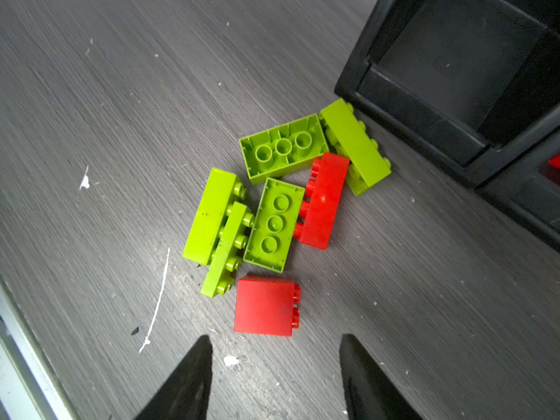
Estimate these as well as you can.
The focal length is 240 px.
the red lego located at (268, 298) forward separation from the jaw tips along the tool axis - 2.2 inches.
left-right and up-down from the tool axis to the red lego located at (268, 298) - 0.2 inches to the left / 1.3 inches down.
